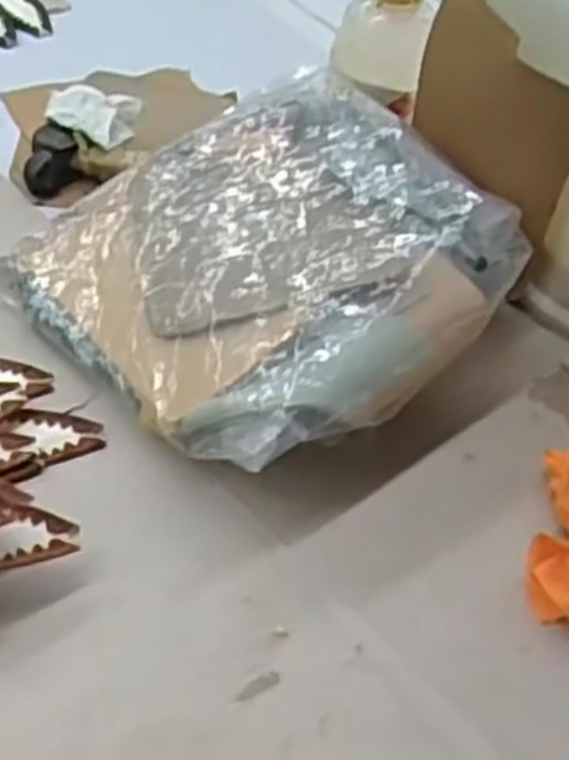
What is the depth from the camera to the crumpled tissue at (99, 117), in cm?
62.6
